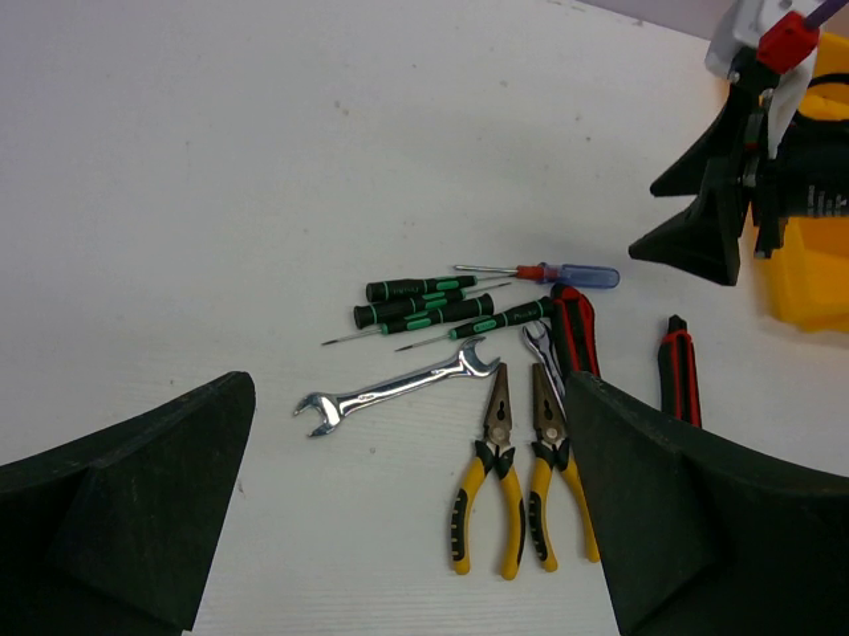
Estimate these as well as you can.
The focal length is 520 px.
> If the blue-and-red screwdriver at <590, 277> drifted to the left in the image and the wrench at <334, 407> didn't move, would the two get closer horizontally?
Yes.
> The arm must reach the wrench at <334, 407>, starting from the blue-and-red screwdriver at <590, 277>; which direction across the image is that, right or left?
Left.
> Scanning the photo from top to bottom, which of the wrench at <334, 407> or the blue-and-red screwdriver at <590, 277> would you reach last?
The wrench.
> Which side of the gripper, right or left, faces away from the pliers at <494, 451> in the camera image?
Left.
